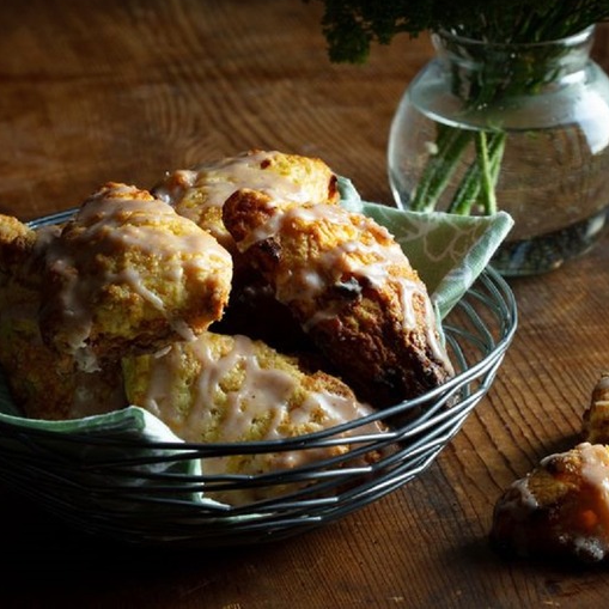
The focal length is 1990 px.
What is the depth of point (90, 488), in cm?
81.9
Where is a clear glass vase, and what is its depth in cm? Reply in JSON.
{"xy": [517, 144], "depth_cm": 111.7}
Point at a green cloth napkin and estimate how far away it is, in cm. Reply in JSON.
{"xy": [416, 236], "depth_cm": 100.1}
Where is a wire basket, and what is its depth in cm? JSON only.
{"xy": [170, 469], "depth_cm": 83.1}
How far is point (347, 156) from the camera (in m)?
1.300
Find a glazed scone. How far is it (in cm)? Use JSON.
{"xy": [243, 405], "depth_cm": 85.3}
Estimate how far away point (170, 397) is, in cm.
84.9
